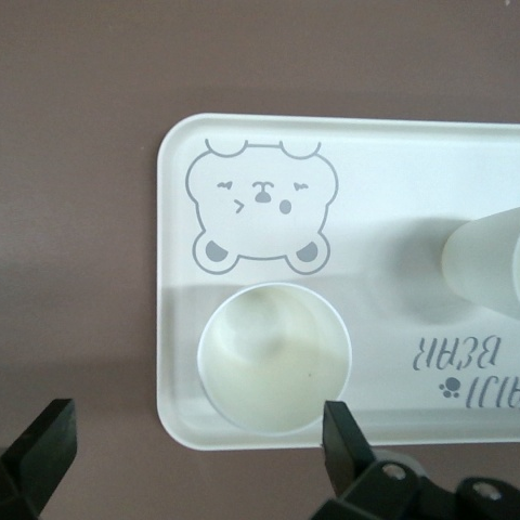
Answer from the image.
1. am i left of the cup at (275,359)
Yes
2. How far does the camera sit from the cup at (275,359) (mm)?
About 288mm
